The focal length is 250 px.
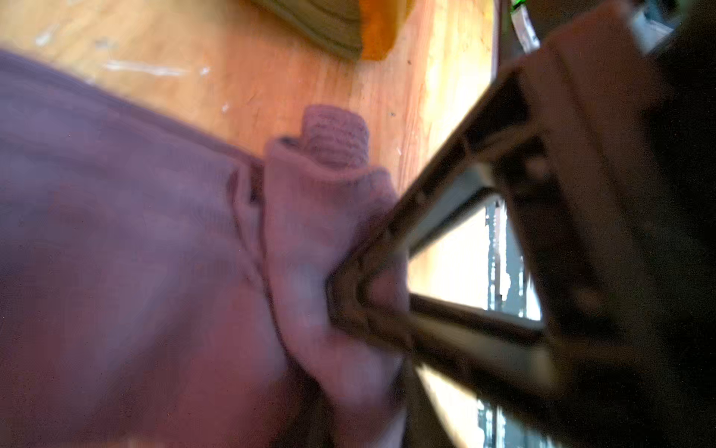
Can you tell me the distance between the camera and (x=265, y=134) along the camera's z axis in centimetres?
10.4

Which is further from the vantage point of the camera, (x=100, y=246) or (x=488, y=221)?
(x=488, y=221)

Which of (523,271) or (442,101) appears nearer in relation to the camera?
(442,101)

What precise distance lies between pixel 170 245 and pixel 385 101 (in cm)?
11.4

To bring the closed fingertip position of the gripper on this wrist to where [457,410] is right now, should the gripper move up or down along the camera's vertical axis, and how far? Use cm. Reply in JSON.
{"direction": "down", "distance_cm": 4.3}

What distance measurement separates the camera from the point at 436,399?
0.409 ft

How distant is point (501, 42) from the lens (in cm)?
19.3

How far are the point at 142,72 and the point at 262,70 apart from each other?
0.041 metres

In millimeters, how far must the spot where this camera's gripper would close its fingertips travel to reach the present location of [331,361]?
22

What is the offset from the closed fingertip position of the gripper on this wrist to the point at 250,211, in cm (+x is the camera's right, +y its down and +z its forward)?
(-4.0, -5.2, -0.3)

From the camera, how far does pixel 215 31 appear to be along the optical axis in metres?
0.100

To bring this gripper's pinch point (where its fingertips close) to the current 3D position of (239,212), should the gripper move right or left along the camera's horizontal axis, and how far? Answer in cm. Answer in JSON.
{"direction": "left", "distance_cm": 4.4}

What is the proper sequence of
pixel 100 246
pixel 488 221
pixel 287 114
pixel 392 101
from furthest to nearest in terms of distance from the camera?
1. pixel 488 221
2. pixel 392 101
3. pixel 287 114
4. pixel 100 246

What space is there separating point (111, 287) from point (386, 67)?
0.477ft

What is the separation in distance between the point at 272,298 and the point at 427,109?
127 millimetres

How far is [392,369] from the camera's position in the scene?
0.077 m

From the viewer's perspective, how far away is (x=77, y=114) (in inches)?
3.04

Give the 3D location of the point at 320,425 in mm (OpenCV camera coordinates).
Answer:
(-11, 48, 62)

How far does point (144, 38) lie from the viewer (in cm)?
8.9

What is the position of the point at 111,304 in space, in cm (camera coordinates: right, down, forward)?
(-7.4, 2.4, 7.4)

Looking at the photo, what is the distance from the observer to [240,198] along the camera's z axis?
0.091m

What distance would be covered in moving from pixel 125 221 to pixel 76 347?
34mm

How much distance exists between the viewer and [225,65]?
10.0 cm

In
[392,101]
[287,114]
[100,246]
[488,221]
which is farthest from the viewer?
[488,221]

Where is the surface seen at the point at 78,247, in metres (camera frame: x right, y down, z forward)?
(-0.082, 0.009, 0.072)

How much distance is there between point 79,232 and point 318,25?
0.113 metres
